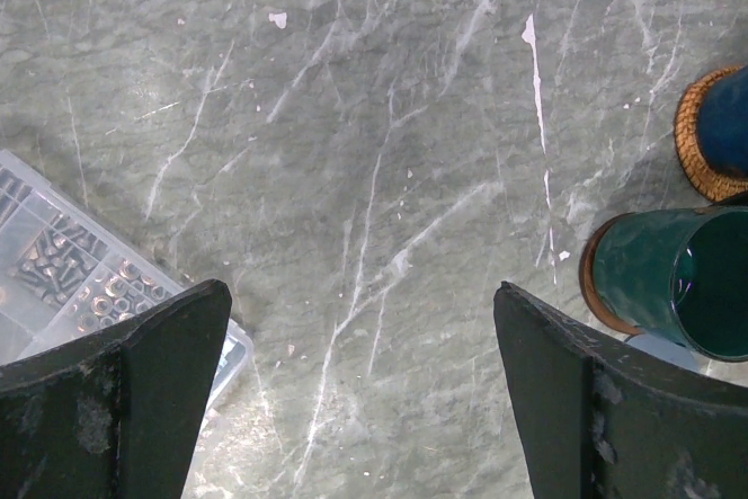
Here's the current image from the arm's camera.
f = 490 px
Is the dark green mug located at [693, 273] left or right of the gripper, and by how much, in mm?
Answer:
It comes to 236 mm to the right.
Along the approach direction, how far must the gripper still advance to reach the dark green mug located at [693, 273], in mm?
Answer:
121 mm ahead.
